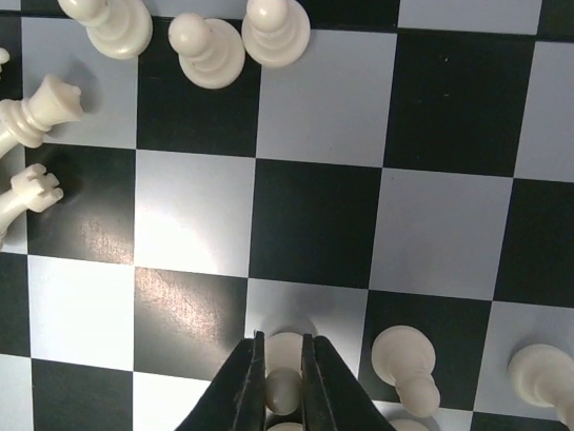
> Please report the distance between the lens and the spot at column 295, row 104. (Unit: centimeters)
Approximately 10.1 cm
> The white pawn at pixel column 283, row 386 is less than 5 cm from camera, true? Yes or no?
No
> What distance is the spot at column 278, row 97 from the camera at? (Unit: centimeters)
Approximately 10.1 cm
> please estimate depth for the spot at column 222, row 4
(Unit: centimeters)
Approximately 9.8 cm
